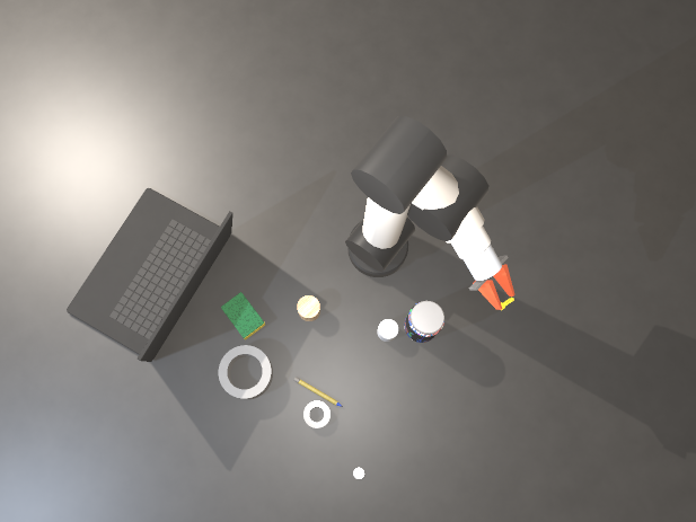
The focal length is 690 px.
Q1. Less than 1 m from the camera: is that where the jar at pixel (424, 321) is? (Y/N)
A1. N

Q2. Which object has the greater depth, the spot at (177, 242) or the spot at (487, 265)? Answer in a sentence.
A2. I'd go with the spot at (177, 242).

Q3. Not the pixel distance, the real one: how far is the cylinder at pixel (308, 308) from the jar at pixel (424, 321)? Tell me briefly.
A3. Just about 0.26 m.

Q4. What's the camera depth reading for the cylinder at pixel (308, 308)? Tell me briefly.
A4. 1.51 m from the camera.

Q5. Compute the depth of the laptop at pixel (149, 273) in camera coordinates. Tell me briefly.
A5. About 1.56 m.

Q6. Could you tell me how far apart the spot at (243, 138) and the laptop at pixel (149, 273) really are? Tell me briefly.
A6. Roughly 0.39 m.

Q7. how far away is the spot at (128, 279) from the spot at (230, 315)
Tell me briefly.
A7. 0.26 m or so.

